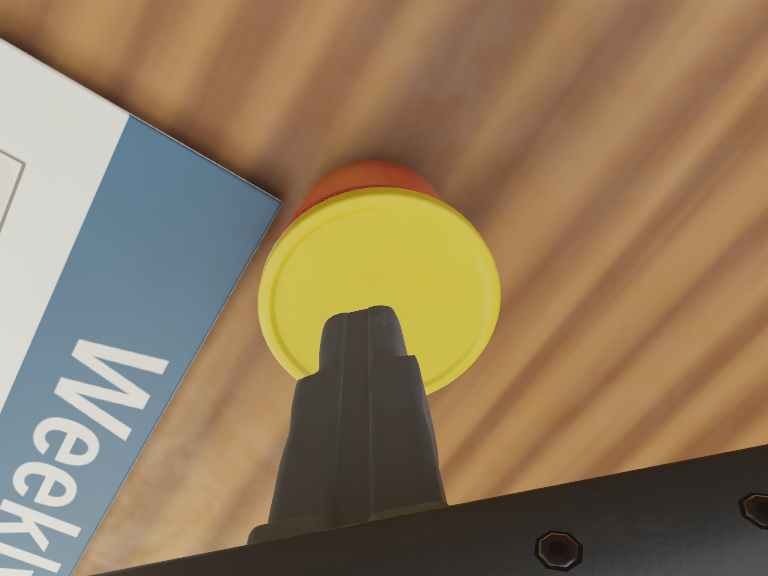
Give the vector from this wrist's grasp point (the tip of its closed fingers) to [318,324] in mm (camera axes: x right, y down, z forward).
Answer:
(-23, 1, 83)

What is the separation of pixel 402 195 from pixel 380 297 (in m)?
0.046

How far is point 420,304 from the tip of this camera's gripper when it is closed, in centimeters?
8.5

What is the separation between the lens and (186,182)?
290mm

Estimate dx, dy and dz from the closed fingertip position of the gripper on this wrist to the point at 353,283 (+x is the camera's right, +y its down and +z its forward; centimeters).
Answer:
(-0.8, -1.7, 7.5)

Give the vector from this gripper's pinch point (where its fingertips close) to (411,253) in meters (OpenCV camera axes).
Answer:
(0.016, -0.029, 0.070)

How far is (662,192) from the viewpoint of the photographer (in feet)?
1.026

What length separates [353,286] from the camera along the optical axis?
227mm

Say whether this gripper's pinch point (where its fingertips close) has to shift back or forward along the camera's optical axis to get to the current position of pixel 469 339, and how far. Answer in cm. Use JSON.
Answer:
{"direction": "forward", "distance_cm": 9.3}

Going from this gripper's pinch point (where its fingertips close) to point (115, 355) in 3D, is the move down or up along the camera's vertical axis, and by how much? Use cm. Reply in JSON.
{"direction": "down", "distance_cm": 2.6}

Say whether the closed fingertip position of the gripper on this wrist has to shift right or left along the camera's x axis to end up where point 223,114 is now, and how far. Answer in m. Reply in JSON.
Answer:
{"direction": "left", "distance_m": 0.080}

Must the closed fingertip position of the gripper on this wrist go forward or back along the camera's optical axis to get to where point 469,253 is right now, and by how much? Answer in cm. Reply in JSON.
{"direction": "forward", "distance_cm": 7.2}

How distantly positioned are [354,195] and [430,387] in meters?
0.099

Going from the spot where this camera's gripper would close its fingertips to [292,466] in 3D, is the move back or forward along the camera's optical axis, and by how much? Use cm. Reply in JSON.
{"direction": "back", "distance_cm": 5.8}

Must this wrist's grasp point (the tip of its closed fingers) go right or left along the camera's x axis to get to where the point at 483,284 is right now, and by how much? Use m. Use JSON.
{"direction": "right", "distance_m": 0.048}

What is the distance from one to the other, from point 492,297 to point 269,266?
0.095m

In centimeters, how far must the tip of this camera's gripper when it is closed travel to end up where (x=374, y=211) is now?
7.5

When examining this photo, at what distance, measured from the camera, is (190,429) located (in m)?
0.367

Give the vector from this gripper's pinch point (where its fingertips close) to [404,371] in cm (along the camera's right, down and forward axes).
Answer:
(0.9, 0.3, -3.8)

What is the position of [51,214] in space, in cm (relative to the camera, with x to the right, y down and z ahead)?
(-18.0, -4.0, 29.4)
